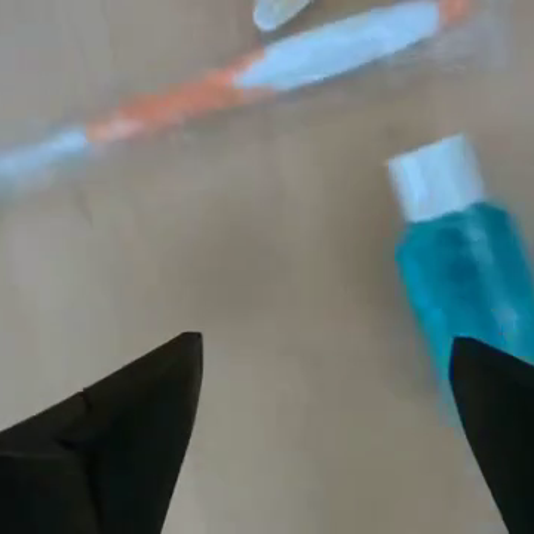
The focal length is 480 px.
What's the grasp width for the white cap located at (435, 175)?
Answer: Just about 26 millimeters.
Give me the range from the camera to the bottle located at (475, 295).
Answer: Depth: 152 millimeters.
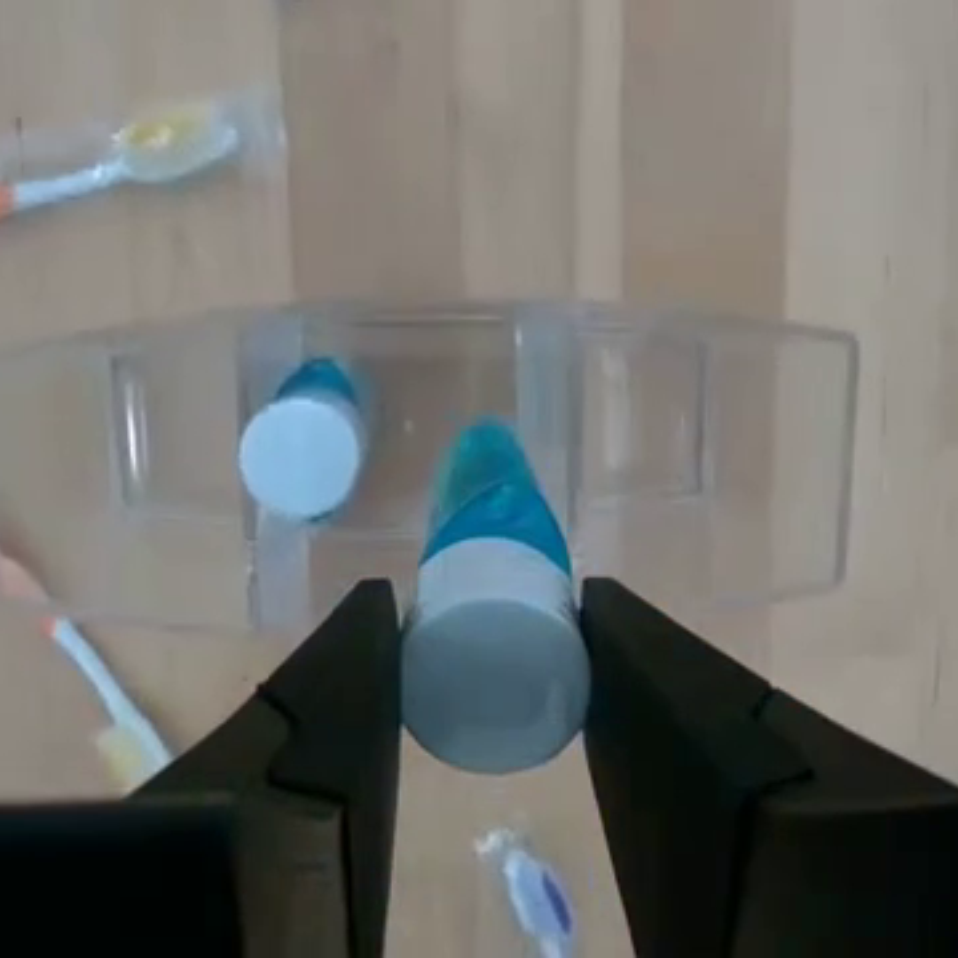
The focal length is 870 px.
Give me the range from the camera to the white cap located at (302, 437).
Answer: Depth: 160 millimeters.
